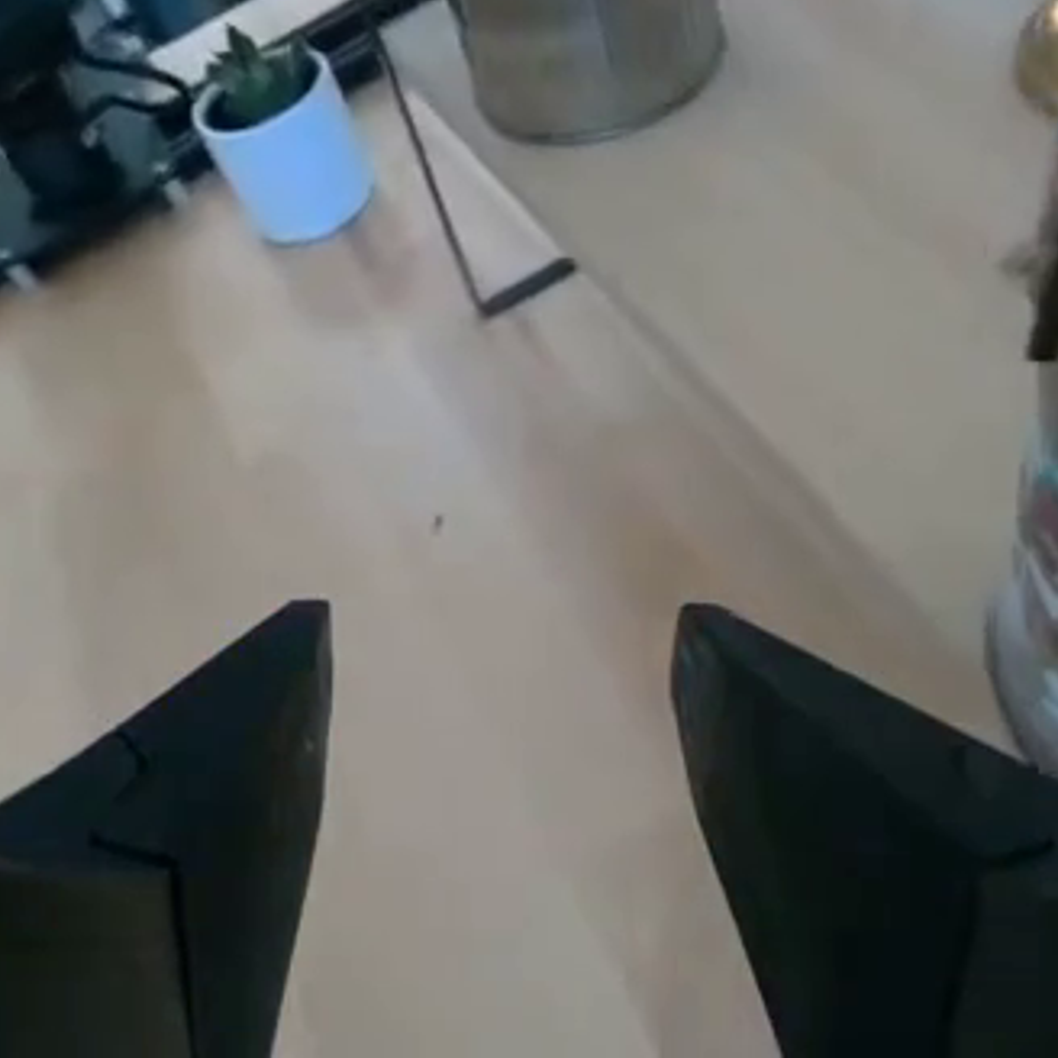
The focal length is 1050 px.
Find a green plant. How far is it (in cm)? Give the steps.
Location: (259, 75)
Endpoints: (245, 126), (268, 48)
Span in pixels = sqrt((268 - 245)^2 + (126 - 48)^2) = 81 px
Real span: about 4.4 cm
Depth = focal length * real span / span in pixels = 1050 * 4.4 / 81 = 57.0 cm
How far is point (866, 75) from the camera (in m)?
0.28
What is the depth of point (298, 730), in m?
0.09
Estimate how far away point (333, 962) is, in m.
0.33
